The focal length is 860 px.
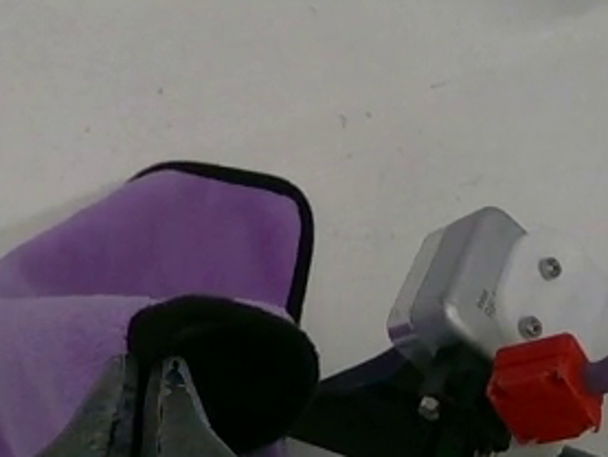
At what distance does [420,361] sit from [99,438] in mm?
139

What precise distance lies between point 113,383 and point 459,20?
1.414 feet

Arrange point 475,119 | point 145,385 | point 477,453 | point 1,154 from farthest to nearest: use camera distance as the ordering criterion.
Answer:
1. point 475,119
2. point 1,154
3. point 477,453
4. point 145,385

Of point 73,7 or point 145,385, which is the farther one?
point 73,7

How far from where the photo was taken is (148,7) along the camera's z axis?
45.3 cm

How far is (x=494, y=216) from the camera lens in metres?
0.226

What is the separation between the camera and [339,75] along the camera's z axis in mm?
480

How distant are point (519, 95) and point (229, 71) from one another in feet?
0.565

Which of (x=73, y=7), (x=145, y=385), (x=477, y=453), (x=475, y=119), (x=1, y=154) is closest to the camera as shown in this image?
(x=145, y=385)

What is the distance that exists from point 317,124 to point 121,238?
13.3 centimetres

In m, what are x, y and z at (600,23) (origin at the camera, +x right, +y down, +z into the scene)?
(0.178, -0.125, 0.542)

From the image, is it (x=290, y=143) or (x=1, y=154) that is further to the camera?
(x=290, y=143)

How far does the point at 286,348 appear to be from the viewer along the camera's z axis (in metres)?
0.184

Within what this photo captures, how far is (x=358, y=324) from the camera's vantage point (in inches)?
17.85

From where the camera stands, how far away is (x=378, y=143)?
47.9cm

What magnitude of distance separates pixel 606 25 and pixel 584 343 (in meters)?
0.369

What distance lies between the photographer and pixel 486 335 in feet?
0.699

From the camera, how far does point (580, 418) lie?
20.8 centimetres

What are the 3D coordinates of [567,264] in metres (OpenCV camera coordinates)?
(0.066, 0.009, 0.227)

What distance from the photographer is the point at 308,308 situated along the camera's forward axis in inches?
17.59

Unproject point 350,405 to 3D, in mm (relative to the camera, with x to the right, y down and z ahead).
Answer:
(14, 56, 277)

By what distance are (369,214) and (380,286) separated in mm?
39

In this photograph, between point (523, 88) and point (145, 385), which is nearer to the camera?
point (145, 385)
